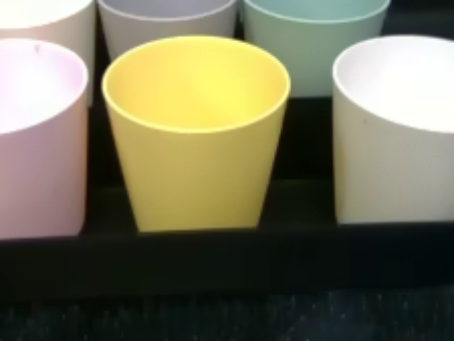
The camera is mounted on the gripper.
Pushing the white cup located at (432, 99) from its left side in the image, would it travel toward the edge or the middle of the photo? The edge
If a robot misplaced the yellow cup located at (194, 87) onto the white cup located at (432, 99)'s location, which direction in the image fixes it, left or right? Left
